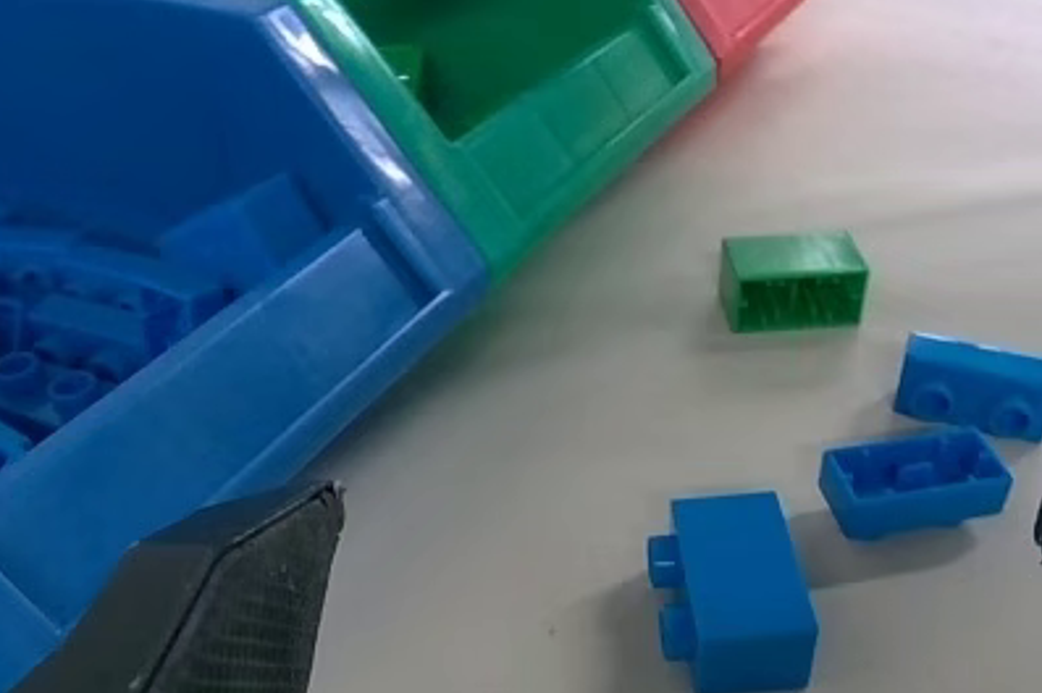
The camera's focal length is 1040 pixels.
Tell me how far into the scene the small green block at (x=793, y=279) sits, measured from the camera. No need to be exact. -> Depth: 25 cm.
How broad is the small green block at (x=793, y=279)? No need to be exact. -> 2 cm, roughly.
